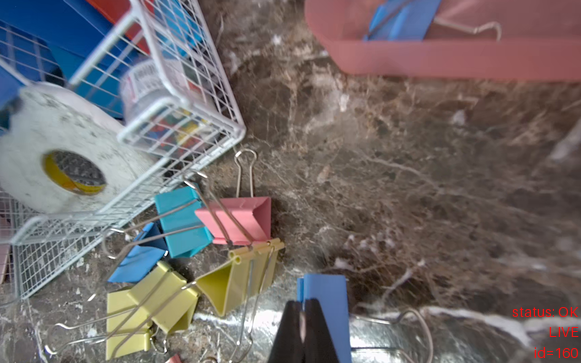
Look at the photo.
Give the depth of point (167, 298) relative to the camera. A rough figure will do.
7 inches

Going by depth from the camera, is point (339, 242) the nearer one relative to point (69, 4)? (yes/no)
yes

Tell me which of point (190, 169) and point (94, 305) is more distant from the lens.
point (94, 305)

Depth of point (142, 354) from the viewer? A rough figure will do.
9 inches

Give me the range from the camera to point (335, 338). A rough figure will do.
3 inches

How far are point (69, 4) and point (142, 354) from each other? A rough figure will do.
11 inches

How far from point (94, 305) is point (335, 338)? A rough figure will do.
12 inches

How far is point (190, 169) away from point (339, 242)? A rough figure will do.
5 inches

